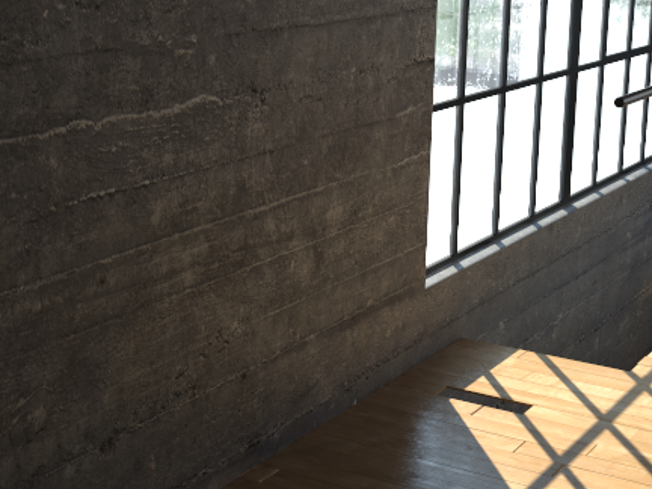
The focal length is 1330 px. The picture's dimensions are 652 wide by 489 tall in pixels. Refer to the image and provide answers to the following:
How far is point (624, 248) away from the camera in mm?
5310

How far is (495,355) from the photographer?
12.6 feet

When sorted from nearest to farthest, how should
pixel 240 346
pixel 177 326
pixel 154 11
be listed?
pixel 154 11 < pixel 177 326 < pixel 240 346

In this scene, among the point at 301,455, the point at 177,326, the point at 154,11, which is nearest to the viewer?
the point at 154,11

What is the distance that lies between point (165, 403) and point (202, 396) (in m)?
0.13

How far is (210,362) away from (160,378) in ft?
0.57

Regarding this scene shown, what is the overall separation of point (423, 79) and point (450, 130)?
15289mm

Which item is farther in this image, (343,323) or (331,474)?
(343,323)

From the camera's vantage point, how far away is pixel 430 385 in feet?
11.8

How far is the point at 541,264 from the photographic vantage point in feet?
14.8

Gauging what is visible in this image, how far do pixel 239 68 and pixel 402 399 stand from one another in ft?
3.69

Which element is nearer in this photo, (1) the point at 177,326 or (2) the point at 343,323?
(1) the point at 177,326

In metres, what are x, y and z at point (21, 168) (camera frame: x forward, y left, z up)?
(2.25, 0.51, 0.13)

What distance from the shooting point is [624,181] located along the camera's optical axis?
17.2 feet

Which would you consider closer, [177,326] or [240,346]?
[177,326]

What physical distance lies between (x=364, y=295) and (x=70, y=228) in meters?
1.18

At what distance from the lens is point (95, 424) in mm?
2535

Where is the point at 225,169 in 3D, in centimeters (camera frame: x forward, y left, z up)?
(278, 21, 16)

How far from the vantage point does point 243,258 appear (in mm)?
2892

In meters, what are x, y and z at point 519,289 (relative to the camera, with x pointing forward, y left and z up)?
(4.37, -0.63, -0.14)

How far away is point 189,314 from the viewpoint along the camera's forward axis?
2746mm

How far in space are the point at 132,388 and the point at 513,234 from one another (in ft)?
6.64

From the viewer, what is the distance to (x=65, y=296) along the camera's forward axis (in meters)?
2.40
